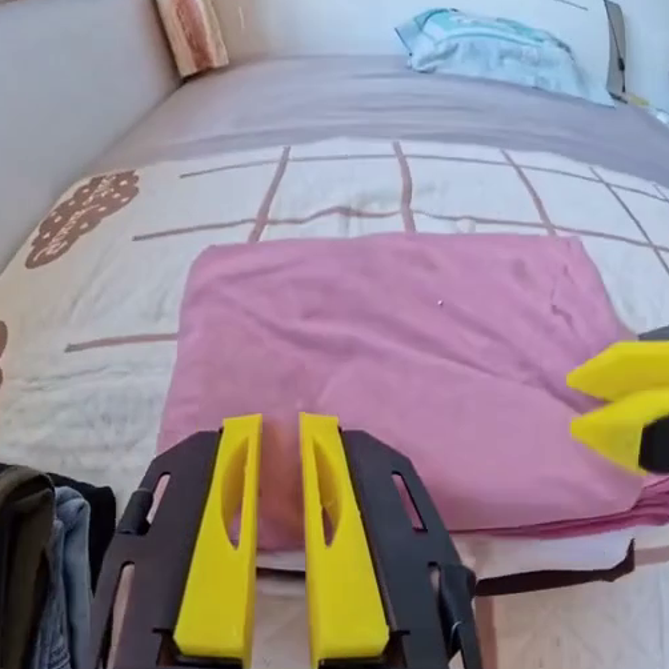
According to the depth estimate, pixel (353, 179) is 551 millimeters from the camera.
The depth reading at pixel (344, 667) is 50 millimeters.
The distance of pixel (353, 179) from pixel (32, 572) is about 583 millimeters.
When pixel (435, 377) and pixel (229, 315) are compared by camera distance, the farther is pixel (229, 315).
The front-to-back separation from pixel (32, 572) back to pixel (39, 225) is 464 millimeters.
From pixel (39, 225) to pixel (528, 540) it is 857 millimeters.
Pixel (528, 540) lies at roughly 172 millimeters from the camera.
